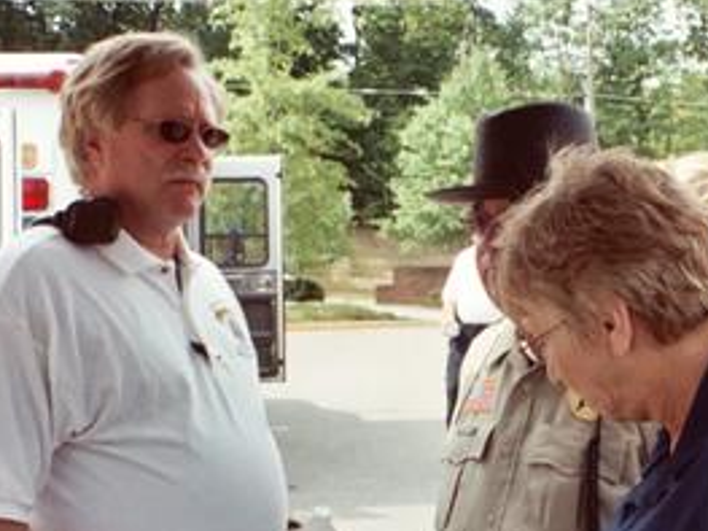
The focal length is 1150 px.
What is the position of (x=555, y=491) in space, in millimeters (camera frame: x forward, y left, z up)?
(1961, -348, -388)

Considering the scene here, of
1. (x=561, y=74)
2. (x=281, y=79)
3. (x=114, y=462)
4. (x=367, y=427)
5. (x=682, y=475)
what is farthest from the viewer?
(x=561, y=74)

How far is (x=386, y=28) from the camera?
1402 inches

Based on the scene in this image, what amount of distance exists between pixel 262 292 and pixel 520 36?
27.5 m

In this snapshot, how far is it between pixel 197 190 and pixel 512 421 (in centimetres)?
72

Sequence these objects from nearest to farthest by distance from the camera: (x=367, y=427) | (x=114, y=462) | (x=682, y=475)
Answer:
(x=682, y=475) < (x=114, y=462) < (x=367, y=427)

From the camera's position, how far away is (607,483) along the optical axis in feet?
6.33

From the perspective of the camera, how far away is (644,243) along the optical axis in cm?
120

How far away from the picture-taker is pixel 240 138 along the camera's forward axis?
1057 inches

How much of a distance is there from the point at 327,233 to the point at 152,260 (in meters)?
25.3

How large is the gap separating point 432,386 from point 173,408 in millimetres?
13210

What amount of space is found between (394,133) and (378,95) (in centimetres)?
233

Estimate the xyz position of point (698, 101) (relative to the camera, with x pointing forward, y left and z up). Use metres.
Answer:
(34.65, -10.71, 5.11)

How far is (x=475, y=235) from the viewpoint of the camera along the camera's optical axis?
2577mm

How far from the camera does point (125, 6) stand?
134ft

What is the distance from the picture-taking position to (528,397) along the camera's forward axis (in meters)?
2.10

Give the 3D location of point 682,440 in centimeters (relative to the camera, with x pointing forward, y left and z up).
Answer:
(116, -34, -18)

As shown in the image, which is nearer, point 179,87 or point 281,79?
point 179,87

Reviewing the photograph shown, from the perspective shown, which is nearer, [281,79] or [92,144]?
[92,144]

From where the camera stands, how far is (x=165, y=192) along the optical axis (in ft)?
6.87

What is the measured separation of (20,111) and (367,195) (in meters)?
30.0

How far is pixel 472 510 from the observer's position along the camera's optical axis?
6.89ft
